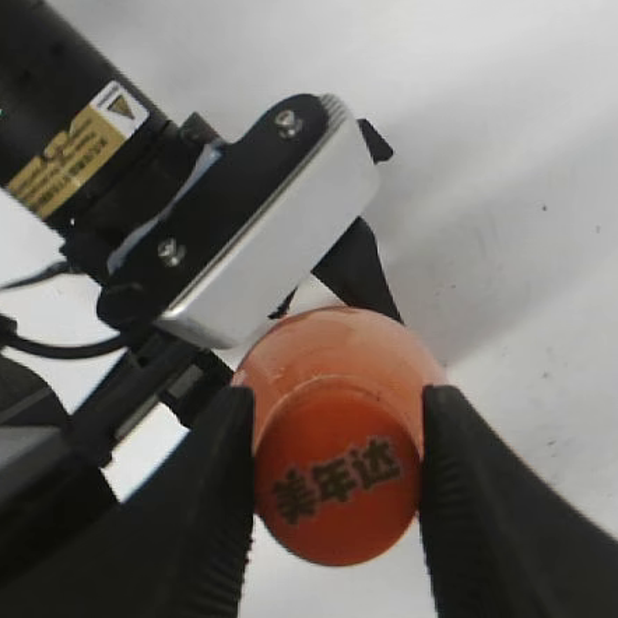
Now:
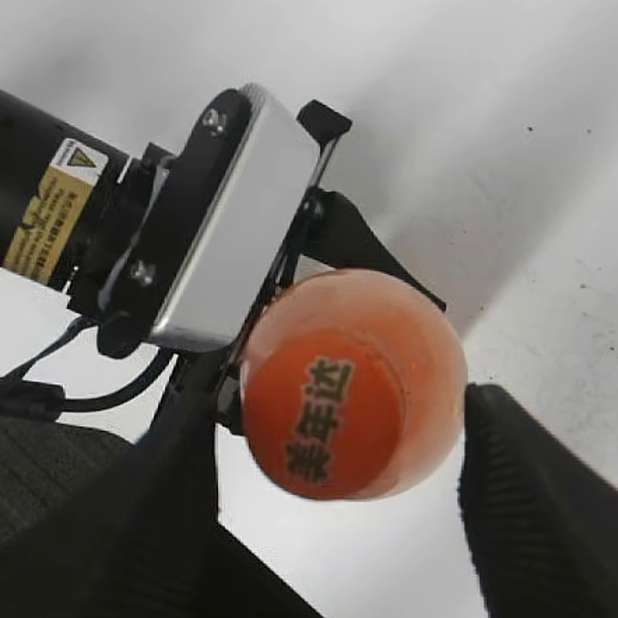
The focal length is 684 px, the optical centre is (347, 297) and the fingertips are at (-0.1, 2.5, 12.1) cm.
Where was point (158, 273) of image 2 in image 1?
[187, 257]
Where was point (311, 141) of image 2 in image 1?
[374, 173]
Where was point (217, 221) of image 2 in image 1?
[263, 225]
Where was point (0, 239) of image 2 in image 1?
[11, 161]
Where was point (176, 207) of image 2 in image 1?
[224, 197]
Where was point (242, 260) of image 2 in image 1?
[273, 271]
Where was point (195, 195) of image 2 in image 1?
[247, 190]
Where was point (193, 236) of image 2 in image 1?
[234, 232]
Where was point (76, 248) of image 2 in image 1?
[88, 195]
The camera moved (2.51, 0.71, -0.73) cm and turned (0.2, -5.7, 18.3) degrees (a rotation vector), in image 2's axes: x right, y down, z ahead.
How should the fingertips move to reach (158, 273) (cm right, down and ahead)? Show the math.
Same point in image 1: (187, 257)
Lens distortion: small
Corrected for the turn = (187, 257) rotated by (-0.2, 5.7, -18.3) degrees = (252, 301)
Disparity in x = 252 − 158 = 94 px
Pixels from centre = 252 − 347 = -95 px
Depth = (focal length × move right − pixels from centre × move ahead) ÷ disparity = (684 × 2.51 − (-95) × (-0.73)) ÷ 94 = (1716.84 − 69.35) ÷ 94 = 1647.49 ÷ 94 = 17.5 cm
Right of the camera = (x − centre x) × depth ÷ focal length = (158 − 347) × 17.5 ÷ 684 = -4.8 cm
Down from the camera = (y − centre y) × depth ÷ focal length = (273 − 297) × 17.5 ÷ 684 = -0.6 cm
From the fingertips = (right, down, depth) − fingertips = (-4.8, -0.6, 17.5) − (-0.1, 2.5, 12.1) = (-4.7, -3.1, 5.4) cm
Is that point where the fingertips would close? no
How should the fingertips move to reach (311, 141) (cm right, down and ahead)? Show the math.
Same point in image 1: (374, 173)
Lens distortion: small
Corrected for the turn = (374, 173) rotated by (-0.2, 5.7, -18.3) degrees = (401, 162)
Disparity in x = 401 − 311 = 90 px
Pixels from centre = 401 − 347 = 54 px
Depth = (focal length × move right − pixels from centre × move ahead) ÷ disparity = (684 × 2.51 − 54 × (-0.73)) ÷ 90 = (1716.84 − (-39.42)) ÷ 90 = 1756.26 ÷ 90 = 19.5 cm
Right of the camera = (x − centre x) × depth ÷ focal length = (311 − 347) × 19.5 ÷ 684 = -1.0 cm
Down from the camera = (y − centre y) × depth ÷ focal length = (141 − 297) × 19.5 ÷ 684 = -4.4 cm
From the fingertips = (right, down, depth) − fingertips = (-1.0, -4.4, 19.5) − (-0.1, 2.5, 12.1) = (-0.9, -6.9, 7.4) cm
Is that point where the fingertips would close? no
